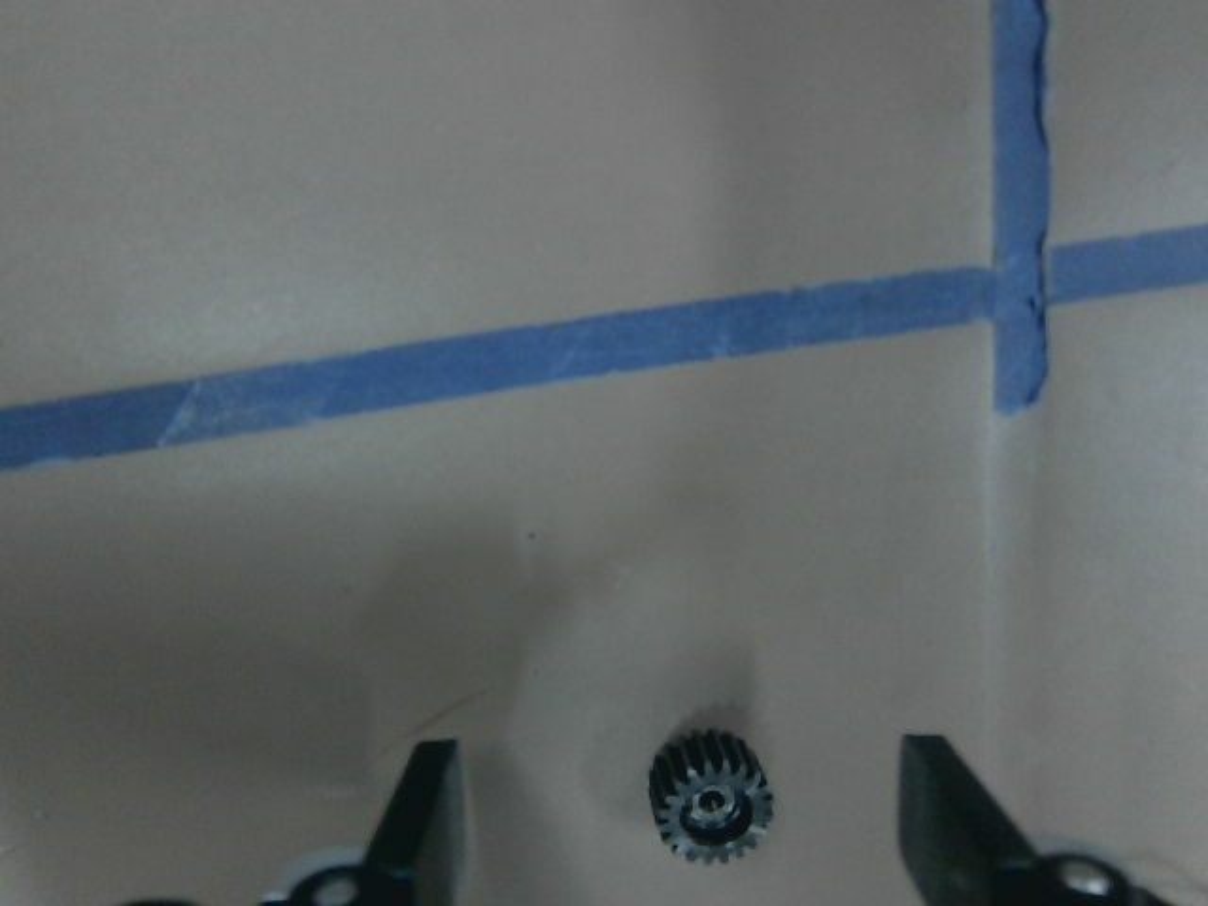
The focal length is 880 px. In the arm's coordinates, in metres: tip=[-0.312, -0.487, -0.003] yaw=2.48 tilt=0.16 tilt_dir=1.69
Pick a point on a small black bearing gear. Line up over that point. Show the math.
Small black bearing gear: at (712, 799)
Where the gripper would land: (676, 770)
Offset right in the image ≈ 0.007 m
Offset up in the image ≈ -0.007 m
Image right, in the arm's axes = (cos(yaw), sin(yaw)) = (cos(2.48), sin(2.48)) = (-0.789, 0.614)
Image up, in the arm's axes = (-sin(yaw), cos(yaw)) = (-0.614, -0.789)
Move = offset right · image right + offset up · image up = 0.007 · (-0.789, 0.614) + (-0.007) · (-0.614, -0.789) = (-0.001, 0.010) m
Target = tip + move = (-0.312, -0.487) + (-0.001, 0.010) = (-0.313, -0.477) m
Length of the move = √((-0.001)² + 0.010²) = 0.010 m
Already lined up (within 0.02 m)? 0.010 < 0.02, so yes
